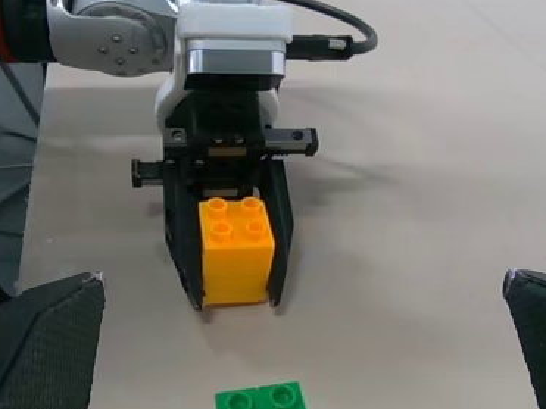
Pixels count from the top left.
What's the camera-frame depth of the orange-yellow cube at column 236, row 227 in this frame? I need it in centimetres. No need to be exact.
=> 25 cm.
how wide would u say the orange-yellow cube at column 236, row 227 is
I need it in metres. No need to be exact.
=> 0.03 m.
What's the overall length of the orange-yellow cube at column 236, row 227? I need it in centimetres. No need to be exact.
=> 5 cm.
